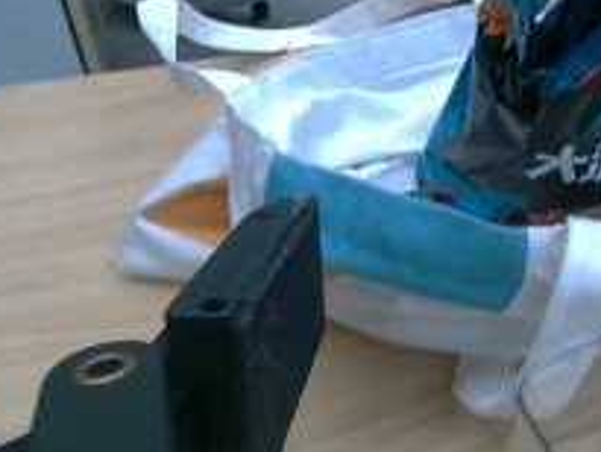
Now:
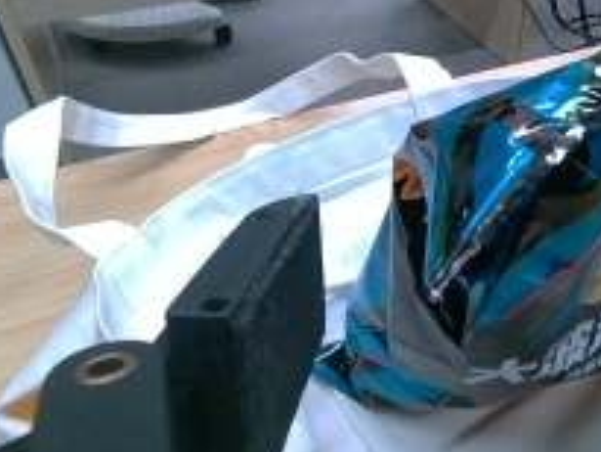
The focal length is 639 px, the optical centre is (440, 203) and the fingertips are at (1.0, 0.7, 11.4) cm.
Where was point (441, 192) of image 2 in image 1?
out of view
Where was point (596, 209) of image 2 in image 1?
out of view
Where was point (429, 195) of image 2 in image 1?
[515, 11]
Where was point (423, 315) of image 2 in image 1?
[502, 115]
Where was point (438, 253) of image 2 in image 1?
[521, 52]
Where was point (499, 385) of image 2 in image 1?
[554, 184]
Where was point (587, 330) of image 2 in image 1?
out of view
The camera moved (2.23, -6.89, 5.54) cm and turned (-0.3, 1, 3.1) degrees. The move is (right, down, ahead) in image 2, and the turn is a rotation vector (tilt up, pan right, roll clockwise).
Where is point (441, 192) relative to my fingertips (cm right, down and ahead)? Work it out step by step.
Match in image 1: out of view, so can't triangulate
Depth ≈ 17.0 cm
Right of the camera = (x - centre x) · depth / focal length = (441 - 440) · 17.0 / 639 = 0.0 cm
Down from the camera = (y - centre y) · depth / focal length = (192 - 203) · 17.0 / 639 = -0.3 cm
From the fingertips = (right, down, depth) - fingertips = (0.0, -0.3, 17.0) - (1.0, 0.7, 11.4) = (-1.0, -1.0, 5.6) cm
Between the fingers? no
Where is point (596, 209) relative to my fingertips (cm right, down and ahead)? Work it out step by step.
Match in image 1: out of view, so can't triangulate
Depth ≈ 16.2 cm
Right of the camera = (x - centre x) · depth / focal length = (596 - 440) · 16.2 / 639 = 4.0 cm
Down from the camera = (y - centre y) · depth / focal length = (209 - 203) · 16.2 / 639 = 0.2 cm
From the fingertips = (right, down, depth) - fingertips = (4.0, 0.2, 16.2) - (1.0, 0.7, 11.4) = (3.0, -0.5, 4.8) cm
Between the fingers? no
